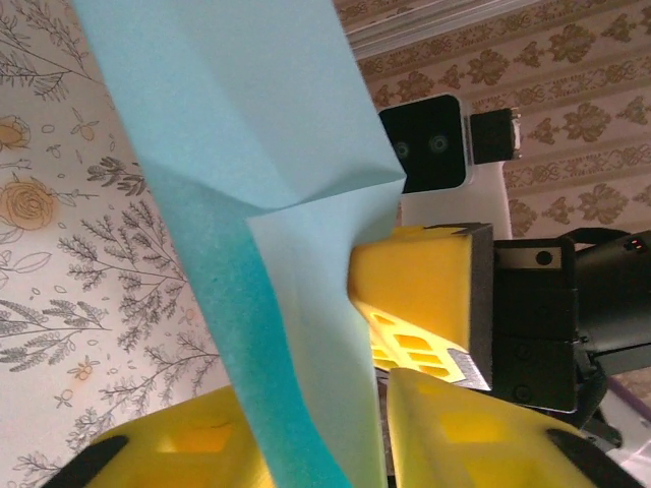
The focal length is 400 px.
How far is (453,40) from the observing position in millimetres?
734

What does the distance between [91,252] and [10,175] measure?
0.193ft

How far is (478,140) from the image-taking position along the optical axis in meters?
0.176

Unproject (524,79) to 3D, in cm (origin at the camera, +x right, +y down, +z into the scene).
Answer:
(34.1, -28.8, 68.6)

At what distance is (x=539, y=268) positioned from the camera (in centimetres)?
16.1

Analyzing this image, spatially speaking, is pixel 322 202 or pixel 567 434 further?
pixel 322 202

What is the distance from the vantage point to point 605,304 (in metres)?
0.195

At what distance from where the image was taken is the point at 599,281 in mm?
198

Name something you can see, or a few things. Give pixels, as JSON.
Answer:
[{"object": "sheet", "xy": [264, 132]}]

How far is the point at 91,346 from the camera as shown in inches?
9.16

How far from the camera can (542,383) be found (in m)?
0.142

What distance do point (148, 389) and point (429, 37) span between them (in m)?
0.747

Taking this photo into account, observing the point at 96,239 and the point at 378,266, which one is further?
the point at 96,239

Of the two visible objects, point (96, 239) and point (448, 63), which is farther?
point (448, 63)

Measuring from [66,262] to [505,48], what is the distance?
0.757 m

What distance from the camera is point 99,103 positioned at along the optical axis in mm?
264

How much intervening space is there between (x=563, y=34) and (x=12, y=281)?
0.824 metres

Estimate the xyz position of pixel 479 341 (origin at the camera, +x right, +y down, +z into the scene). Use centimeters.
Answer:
(4.4, 2.8, 11.6)
